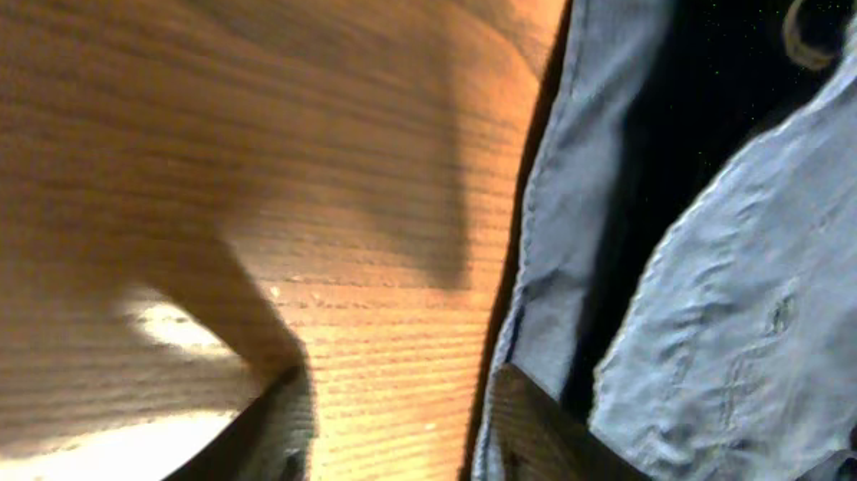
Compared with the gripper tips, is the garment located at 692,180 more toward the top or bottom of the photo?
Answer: top
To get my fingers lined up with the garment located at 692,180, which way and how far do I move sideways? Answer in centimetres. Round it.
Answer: 8 cm to the right
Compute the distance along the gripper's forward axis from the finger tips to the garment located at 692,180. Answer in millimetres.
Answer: 53 mm
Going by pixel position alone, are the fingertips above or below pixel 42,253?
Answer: below
